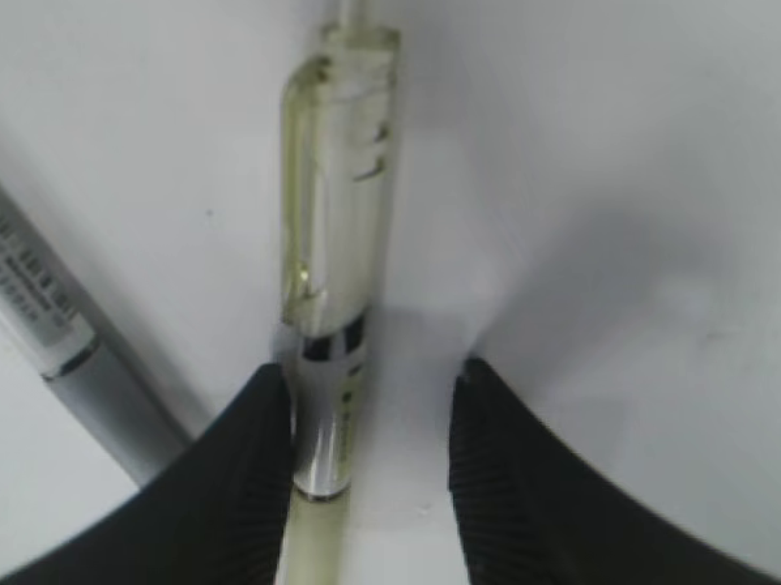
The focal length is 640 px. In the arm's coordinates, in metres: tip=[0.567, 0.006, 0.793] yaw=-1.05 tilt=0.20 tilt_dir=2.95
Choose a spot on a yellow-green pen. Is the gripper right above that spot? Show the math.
Yellow-green pen: pixel (333, 286)
Going straight down, the gripper lands at: (368, 381)
Error right in the picture ≈ -0.005 m
Error up in the picture ≈ 0.029 m
Picture right, in the arm's axes = (cos(yaw), sin(yaw)) = (cos(-1.05), sin(-1.05)) = (0.498, -0.867)
Picture up, in the arm's axes = (-sin(yaw), cos(yaw)) = (0.867, 0.498)
Move = error right * picture right + error up * picture up = -0.005 * (0.498, -0.867) + 0.029 * (0.867, 0.498) = (0.023, 0.019) m
New position = tip + move = (0.567, 0.006) + (0.023, 0.019) = (0.590, 0.025) m
Length of the move = sqrt(0.023^2 + 0.019^2) = 0.030 m
Lined up (within 0.02 m)? 0.030 >= 0.02, so no
